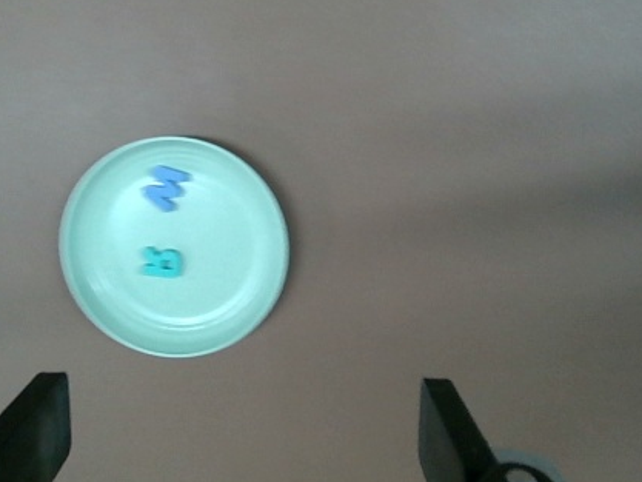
how far is the mint green plate located at [174, 236] in front of gripper along the direction its pointing
In inches, please. Number only.
=> 14.9
The mint green plate located at [174, 236] on the left side of the tool?
=> Yes
